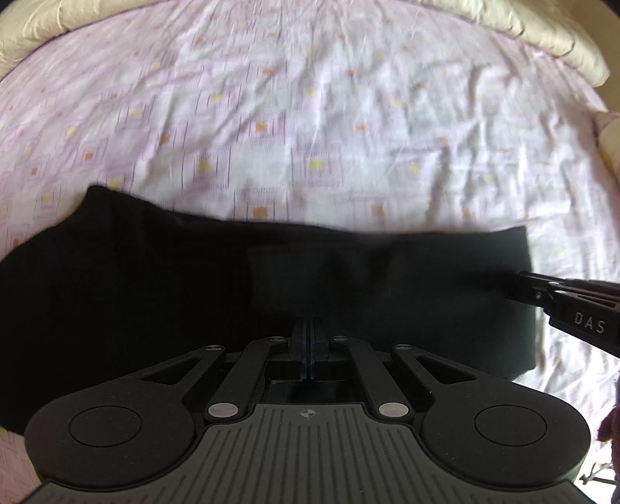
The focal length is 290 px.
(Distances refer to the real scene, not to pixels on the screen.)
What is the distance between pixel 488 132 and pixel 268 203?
0.256m

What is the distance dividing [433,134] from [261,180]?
0.553 feet

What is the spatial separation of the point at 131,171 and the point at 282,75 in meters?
0.163

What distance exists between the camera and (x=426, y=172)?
0.721 feet

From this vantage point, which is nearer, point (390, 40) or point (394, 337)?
point (394, 337)

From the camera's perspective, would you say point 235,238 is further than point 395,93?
No

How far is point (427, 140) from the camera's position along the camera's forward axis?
0.753ft

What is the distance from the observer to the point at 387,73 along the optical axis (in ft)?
0.823

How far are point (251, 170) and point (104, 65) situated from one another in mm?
285

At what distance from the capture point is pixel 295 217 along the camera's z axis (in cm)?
19.6

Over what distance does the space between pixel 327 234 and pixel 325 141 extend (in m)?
0.082

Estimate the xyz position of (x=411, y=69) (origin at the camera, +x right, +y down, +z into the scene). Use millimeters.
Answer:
(123, -225, 259)

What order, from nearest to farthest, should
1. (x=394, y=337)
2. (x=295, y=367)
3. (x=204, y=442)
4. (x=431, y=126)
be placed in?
(x=204, y=442) → (x=295, y=367) → (x=394, y=337) → (x=431, y=126)

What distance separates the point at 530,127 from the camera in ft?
0.869

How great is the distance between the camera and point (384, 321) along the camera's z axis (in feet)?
0.557

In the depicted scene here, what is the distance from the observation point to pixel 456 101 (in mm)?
253

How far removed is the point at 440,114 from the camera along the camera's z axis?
0.242 m

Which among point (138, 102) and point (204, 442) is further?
point (138, 102)

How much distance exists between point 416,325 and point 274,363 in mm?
111

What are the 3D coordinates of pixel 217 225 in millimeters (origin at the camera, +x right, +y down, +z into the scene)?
(-59, -26, 187)

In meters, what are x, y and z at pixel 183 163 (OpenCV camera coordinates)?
(-0.094, -0.078, 0.198)

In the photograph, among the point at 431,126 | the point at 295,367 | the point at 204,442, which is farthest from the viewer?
the point at 431,126

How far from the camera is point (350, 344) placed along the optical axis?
0.102m
